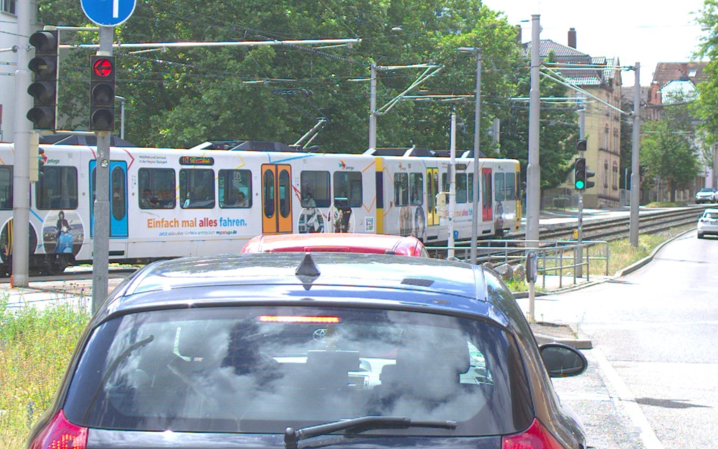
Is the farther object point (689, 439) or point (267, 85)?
point (267, 85)

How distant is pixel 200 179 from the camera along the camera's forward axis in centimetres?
5081

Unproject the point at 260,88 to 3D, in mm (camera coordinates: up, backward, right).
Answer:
(5251, -70159, -3814)

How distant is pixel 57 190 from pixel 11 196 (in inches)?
64.8

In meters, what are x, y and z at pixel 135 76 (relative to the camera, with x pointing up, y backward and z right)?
(5.95, -72.87, -9.02)

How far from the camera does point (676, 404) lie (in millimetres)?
15849

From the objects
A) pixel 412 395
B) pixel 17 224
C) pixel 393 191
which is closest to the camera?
pixel 412 395

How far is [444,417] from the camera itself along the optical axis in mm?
4967

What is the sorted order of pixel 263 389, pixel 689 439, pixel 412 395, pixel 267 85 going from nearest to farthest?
pixel 412 395 < pixel 263 389 < pixel 689 439 < pixel 267 85

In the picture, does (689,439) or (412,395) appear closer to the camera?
(412,395)

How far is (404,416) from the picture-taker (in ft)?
16.4

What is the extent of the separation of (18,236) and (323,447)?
41691 millimetres

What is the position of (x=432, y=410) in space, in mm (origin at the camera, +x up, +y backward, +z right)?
(-517, -5053, 205)

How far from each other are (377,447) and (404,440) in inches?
2.7

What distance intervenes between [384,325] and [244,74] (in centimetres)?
6781

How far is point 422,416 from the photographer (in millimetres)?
4906

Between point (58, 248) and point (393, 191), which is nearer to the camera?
point (58, 248)

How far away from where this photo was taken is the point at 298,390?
16.5 feet

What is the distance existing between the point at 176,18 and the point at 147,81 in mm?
2909

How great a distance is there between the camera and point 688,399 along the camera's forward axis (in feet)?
53.5

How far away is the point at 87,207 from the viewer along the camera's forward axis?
47076mm

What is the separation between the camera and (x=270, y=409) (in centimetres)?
503

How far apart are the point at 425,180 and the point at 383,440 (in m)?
57.5
